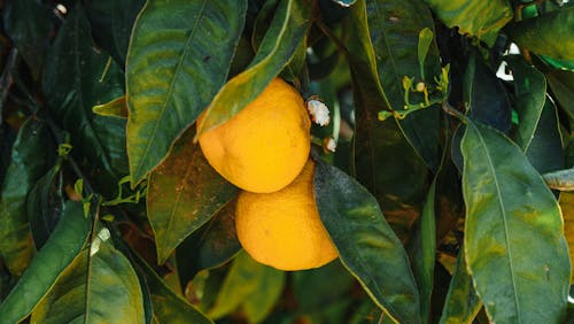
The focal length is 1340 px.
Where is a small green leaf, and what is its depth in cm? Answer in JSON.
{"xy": [184, 194], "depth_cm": 84.7}
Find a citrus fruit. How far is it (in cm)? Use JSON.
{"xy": [262, 140], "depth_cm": 78.2}
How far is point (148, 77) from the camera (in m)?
0.779
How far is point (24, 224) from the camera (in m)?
0.913
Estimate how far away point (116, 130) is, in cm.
89.0
